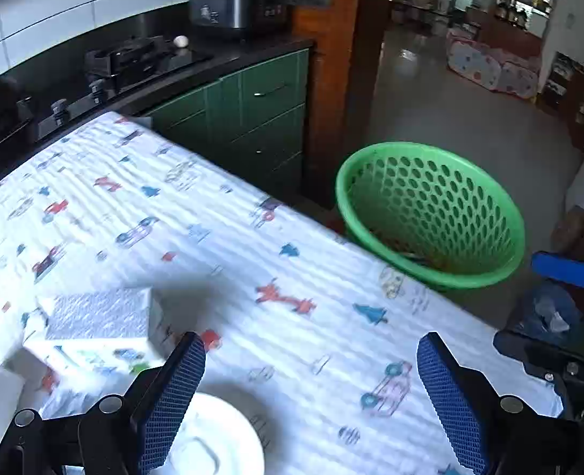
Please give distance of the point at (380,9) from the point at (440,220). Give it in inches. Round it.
36 in
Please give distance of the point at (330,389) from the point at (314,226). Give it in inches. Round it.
7 in
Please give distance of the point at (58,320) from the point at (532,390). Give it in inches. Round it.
15 in
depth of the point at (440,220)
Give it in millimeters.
550 mm
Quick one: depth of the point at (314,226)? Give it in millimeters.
344 mm
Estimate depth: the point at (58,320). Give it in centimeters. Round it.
19 cm
